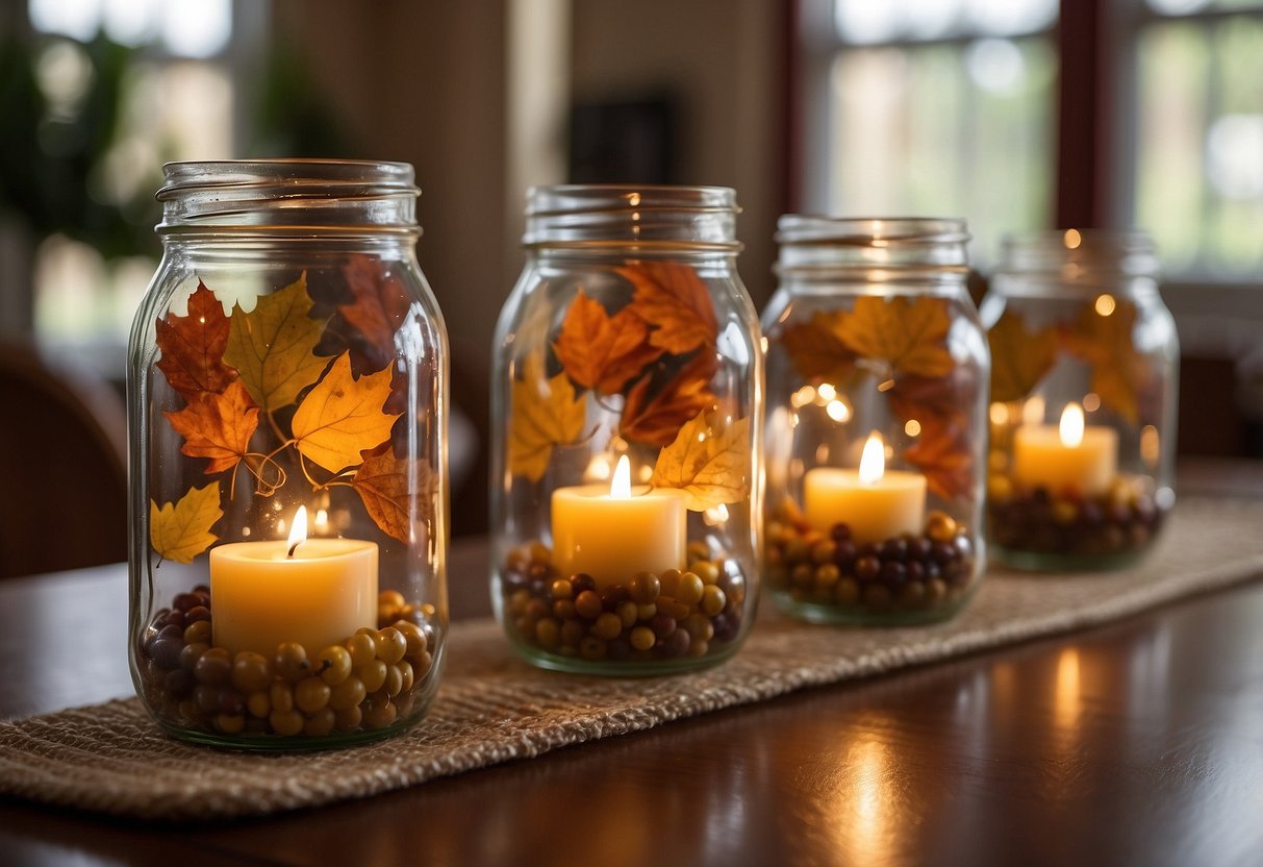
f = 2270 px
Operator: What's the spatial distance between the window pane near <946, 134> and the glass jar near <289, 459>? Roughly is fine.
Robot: About 127 in.
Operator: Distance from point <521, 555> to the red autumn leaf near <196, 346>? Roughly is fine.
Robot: About 7 in.
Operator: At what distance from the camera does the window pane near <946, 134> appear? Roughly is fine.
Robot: About 151 in.
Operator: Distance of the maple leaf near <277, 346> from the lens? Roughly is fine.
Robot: About 27 in.
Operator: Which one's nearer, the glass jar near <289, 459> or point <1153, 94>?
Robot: The glass jar near <289, 459>.
